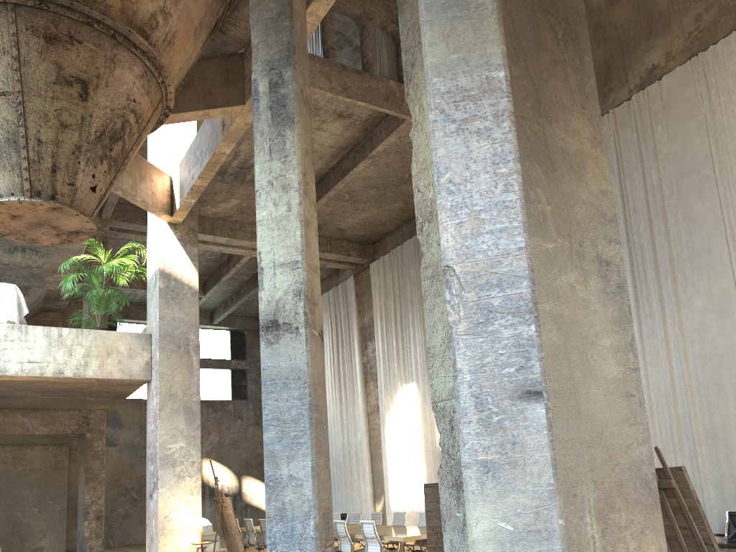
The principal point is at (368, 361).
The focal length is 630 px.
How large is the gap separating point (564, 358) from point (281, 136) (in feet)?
7.61

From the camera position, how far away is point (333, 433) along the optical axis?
22.1m

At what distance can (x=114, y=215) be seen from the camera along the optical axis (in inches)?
652

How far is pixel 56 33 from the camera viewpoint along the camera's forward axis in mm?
4319

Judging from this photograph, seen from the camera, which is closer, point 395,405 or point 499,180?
point 499,180

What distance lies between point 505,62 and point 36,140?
3.49 meters

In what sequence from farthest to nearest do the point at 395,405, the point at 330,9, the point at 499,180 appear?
the point at 395,405, the point at 330,9, the point at 499,180

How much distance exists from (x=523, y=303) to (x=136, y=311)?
82.9ft

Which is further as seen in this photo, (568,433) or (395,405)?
(395,405)

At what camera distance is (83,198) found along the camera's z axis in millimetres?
4748

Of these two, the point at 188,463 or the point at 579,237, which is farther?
the point at 188,463

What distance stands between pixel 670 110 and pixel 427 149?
993 cm

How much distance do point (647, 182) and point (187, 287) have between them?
8.70 m

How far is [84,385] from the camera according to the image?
1229 centimetres

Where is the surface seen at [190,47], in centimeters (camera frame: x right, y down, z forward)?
(-151, -266, 536)

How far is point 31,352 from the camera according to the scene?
8.65 meters

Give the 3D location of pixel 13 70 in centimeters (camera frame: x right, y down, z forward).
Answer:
(-240, -197, 427)

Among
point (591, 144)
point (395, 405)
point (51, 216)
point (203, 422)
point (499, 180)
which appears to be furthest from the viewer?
point (203, 422)

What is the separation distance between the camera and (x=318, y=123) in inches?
540

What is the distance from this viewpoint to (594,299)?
3655 mm

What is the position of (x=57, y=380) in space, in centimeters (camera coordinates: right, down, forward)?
(-441, 27, 898)

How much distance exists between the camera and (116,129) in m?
4.80

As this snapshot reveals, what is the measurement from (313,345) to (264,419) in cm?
55
